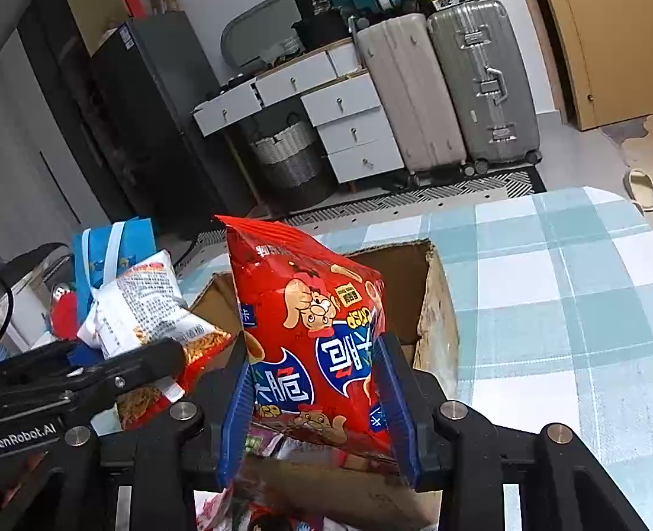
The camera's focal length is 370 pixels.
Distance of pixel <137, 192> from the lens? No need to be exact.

2.4 m

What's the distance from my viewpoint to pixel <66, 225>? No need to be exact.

2.9 m

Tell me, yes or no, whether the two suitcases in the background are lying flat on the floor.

No, both suitcases are standing upright.

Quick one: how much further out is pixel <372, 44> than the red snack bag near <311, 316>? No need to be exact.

1.4 m

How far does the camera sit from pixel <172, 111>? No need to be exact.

1.9 m

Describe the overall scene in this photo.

A black gripper with blue pads holds a red snack bag above an open cardboard box, with a blue and white checked cloth alongside. Another gripper on the left holds a white and red package near a blue bag. In the background are two suitcases, a white-drawered desk or vanity, a woven basket and a dark cabinet or refrigerator.

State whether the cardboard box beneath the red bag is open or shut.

The cardboard box is open.

